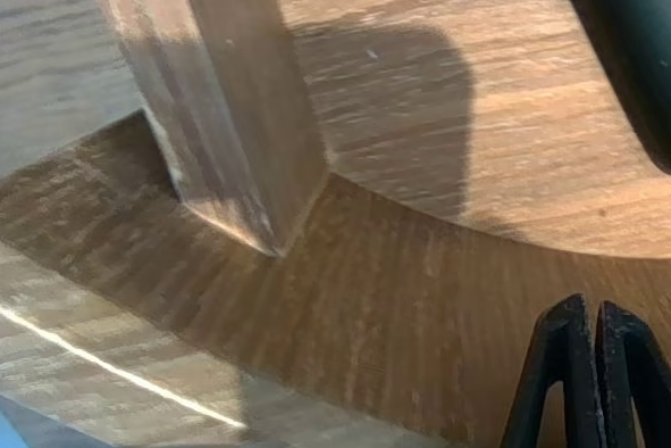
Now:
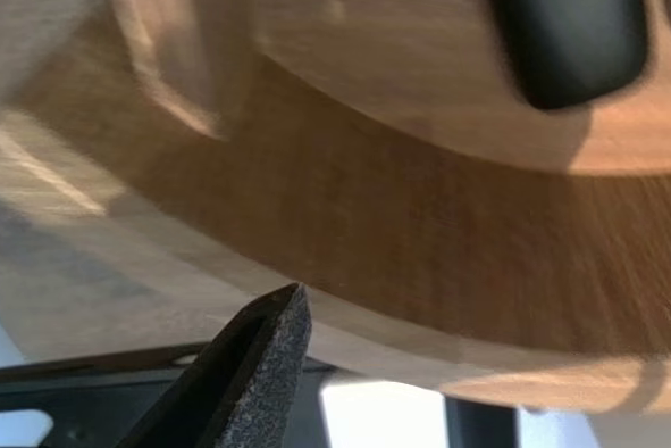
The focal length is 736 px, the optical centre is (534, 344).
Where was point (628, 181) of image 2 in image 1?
out of view
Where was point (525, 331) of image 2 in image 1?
out of view
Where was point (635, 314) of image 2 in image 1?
out of view
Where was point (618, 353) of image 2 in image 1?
out of view
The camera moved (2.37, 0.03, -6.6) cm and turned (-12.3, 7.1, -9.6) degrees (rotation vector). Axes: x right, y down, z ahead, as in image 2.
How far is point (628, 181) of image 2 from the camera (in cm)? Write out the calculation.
Same point in image 1: out of view, so can't triangulate
Depth ≈ 26.9 cm
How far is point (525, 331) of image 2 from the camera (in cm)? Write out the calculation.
Same point in image 1: out of view, so can't triangulate
Depth ≈ 19.7 cm
